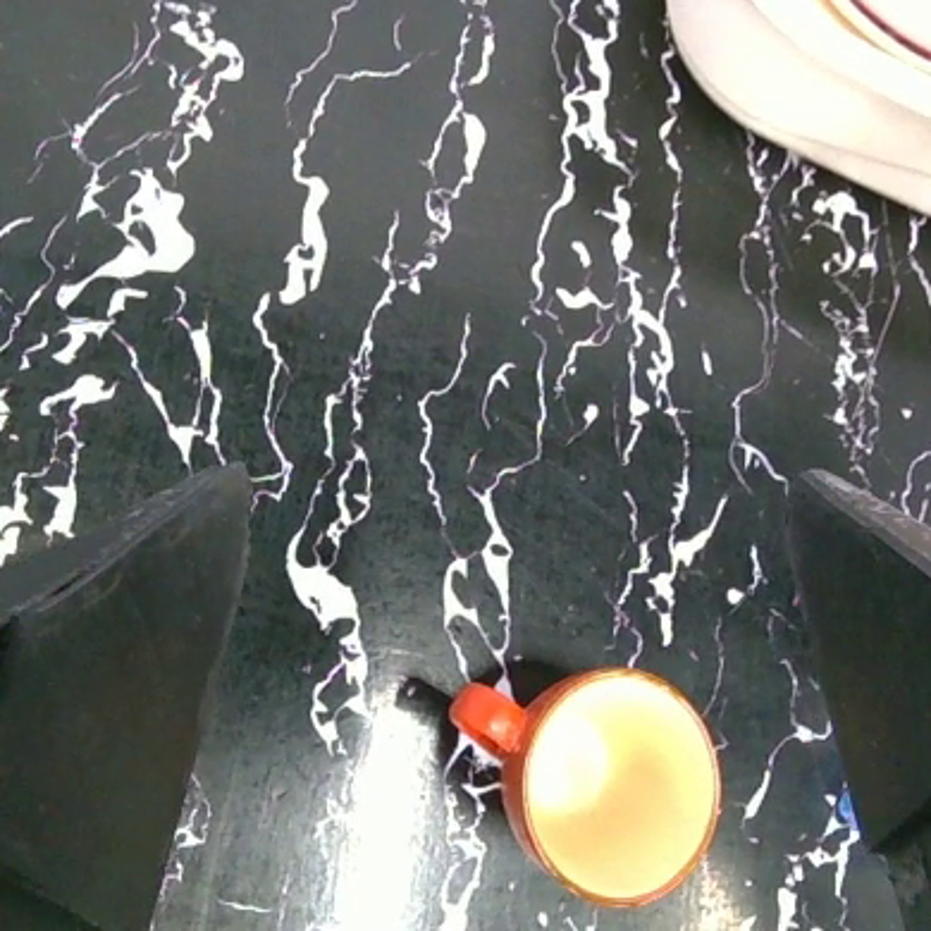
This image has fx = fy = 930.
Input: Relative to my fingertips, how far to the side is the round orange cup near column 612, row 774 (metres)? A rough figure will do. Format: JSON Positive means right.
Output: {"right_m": 0.03}
